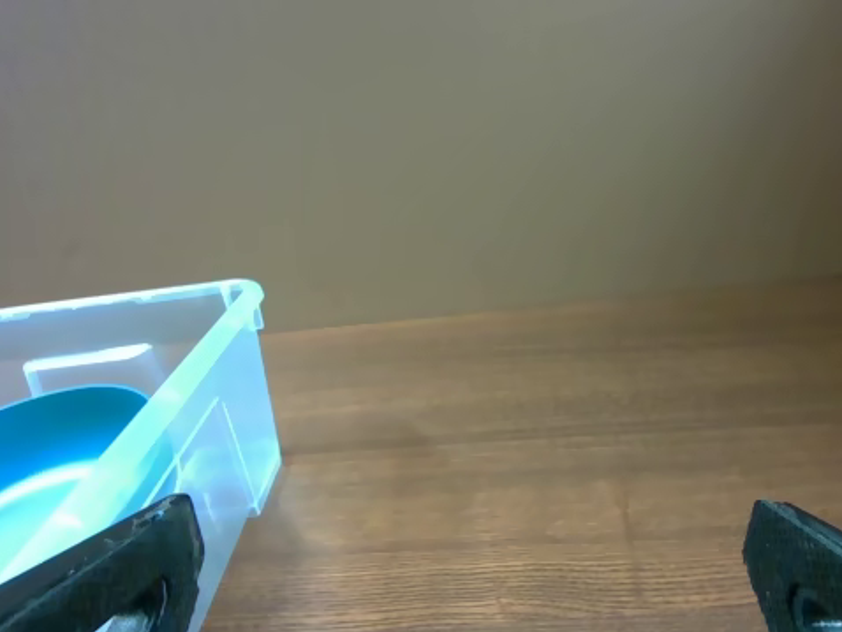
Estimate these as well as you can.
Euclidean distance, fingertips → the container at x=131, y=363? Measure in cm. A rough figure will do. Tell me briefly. I'd put it at 40 centimetres.
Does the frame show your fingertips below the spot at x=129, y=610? No.
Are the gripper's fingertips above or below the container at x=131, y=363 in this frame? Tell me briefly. The gripper's fingertips appear below the container at x=131, y=363 in the frame.
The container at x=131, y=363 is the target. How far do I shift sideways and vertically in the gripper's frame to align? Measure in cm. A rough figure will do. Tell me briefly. You'd move 25 centimetres to the left and 13 centimetres down.
